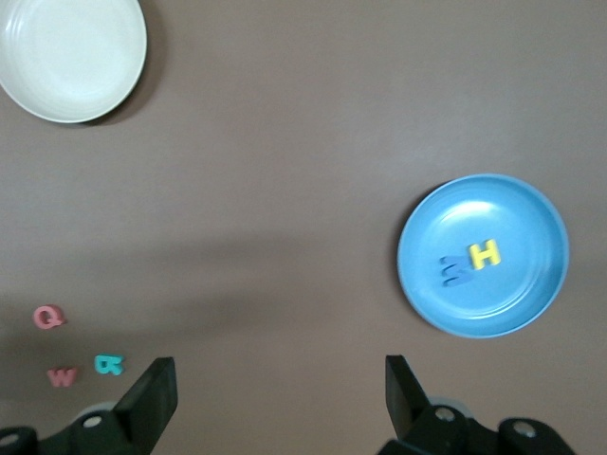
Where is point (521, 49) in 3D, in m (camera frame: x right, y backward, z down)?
(0.258, -0.435, -0.215)

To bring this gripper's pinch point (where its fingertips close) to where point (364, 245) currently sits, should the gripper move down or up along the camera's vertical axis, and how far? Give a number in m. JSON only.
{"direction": "up", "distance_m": 0.040}

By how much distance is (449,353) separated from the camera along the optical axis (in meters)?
0.473

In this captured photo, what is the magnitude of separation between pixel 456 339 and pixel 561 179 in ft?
0.777

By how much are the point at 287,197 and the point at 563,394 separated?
43.8cm

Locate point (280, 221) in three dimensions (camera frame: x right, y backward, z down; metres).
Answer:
(-0.032, -0.469, -0.010)

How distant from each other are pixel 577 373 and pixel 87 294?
0.651 metres

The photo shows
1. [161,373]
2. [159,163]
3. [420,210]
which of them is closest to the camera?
[161,373]

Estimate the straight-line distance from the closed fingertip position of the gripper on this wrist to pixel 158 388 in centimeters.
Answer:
5.3

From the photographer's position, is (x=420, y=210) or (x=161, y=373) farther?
(x=420, y=210)

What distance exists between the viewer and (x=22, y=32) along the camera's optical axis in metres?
0.458

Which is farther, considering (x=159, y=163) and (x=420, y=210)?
(x=159, y=163)

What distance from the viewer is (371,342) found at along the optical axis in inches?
18.79

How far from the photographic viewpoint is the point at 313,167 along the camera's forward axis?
46.1cm

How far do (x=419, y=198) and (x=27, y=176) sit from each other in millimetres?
514

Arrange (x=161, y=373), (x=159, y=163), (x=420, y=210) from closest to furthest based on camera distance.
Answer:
(x=161, y=373) → (x=420, y=210) → (x=159, y=163)

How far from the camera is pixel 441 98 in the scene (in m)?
0.445

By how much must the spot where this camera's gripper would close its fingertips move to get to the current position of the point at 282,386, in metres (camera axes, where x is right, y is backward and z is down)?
(-0.021, -0.326, 0.151)

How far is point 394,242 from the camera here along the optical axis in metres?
0.463

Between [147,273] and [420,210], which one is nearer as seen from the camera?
[420,210]

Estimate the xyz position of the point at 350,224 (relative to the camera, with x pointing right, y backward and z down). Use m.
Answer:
(0.057, -0.465, -0.006)

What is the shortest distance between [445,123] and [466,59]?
0.080 meters

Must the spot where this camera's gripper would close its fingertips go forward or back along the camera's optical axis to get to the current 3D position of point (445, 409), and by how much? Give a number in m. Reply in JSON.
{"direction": "back", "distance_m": 0.057}

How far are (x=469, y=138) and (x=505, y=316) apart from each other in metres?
0.223

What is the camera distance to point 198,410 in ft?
1.642

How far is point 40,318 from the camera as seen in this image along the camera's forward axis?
0.492m

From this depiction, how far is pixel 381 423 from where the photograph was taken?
1.600 ft
